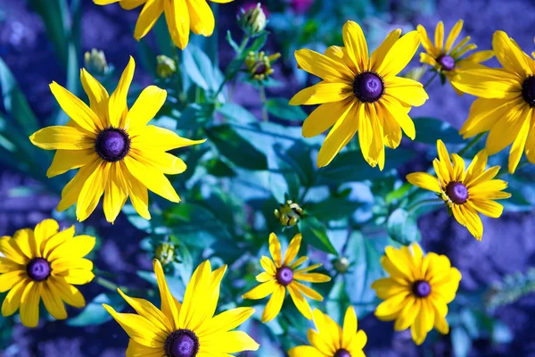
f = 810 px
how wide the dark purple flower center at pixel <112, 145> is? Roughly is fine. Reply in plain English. The dark purple flower center at pixel <112, 145> has a width of 2 cm.
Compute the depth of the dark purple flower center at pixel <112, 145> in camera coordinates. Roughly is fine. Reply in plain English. In this image, the depth of the dark purple flower center at pixel <112, 145> is roughly 41 cm.
